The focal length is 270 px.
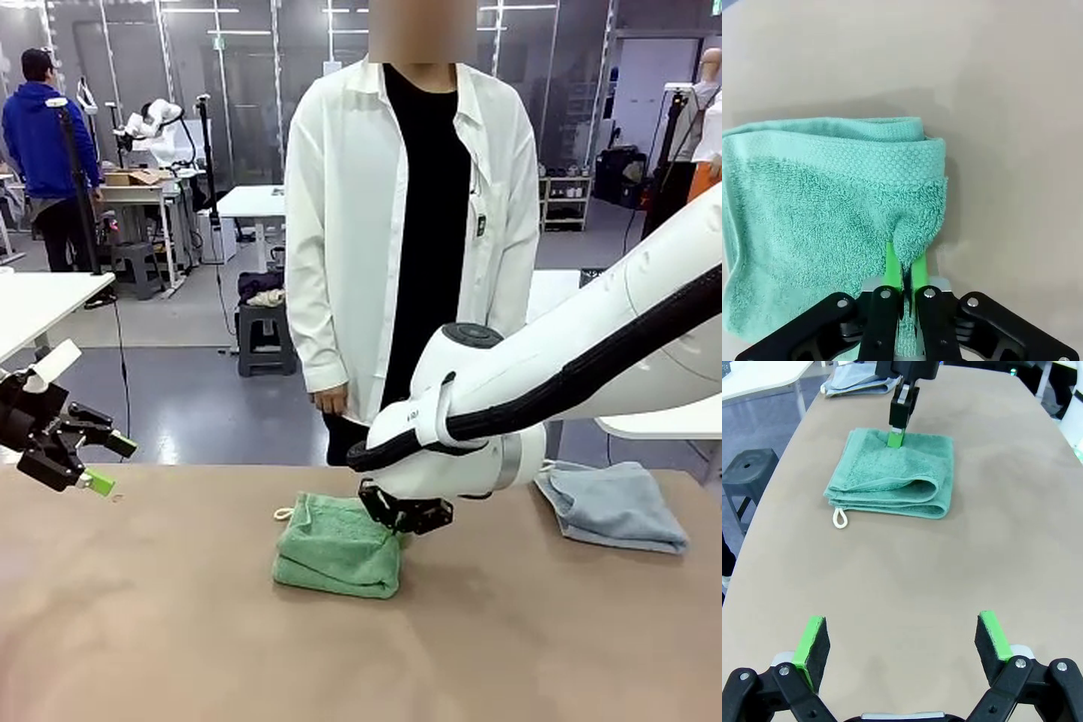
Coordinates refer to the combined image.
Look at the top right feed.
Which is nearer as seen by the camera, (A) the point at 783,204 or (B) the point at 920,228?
(B) the point at 920,228

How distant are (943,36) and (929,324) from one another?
0.143 m

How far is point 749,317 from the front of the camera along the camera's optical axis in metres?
0.162

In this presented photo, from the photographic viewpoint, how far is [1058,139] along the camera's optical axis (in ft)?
0.444

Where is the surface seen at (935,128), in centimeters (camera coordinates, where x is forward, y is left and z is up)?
(15.2, -1.9, 2.9)

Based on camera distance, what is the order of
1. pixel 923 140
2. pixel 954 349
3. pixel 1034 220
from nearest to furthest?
pixel 954 349 → pixel 923 140 → pixel 1034 220

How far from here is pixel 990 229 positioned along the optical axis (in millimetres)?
155

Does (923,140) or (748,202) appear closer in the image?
(923,140)

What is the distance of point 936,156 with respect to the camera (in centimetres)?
12.2

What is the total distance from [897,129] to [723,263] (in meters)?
0.236

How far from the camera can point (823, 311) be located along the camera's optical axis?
0.295 feet

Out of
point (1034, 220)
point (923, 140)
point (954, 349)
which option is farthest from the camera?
point (1034, 220)

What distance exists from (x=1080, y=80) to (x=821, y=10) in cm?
16.8

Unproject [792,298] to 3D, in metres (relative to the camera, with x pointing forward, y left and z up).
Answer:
(0.162, 0.075, -0.080)

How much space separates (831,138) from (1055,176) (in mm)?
124

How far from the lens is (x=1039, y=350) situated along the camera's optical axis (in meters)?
0.065

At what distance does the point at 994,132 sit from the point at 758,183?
14.5 centimetres

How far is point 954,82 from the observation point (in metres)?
0.144

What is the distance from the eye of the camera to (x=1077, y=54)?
121mm

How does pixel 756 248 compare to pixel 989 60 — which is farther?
pixel 756 248

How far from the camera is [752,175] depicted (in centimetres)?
15.6

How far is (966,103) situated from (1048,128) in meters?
0.049

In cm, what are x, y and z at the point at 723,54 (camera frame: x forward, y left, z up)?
(17.9, 15.2, 11.0)
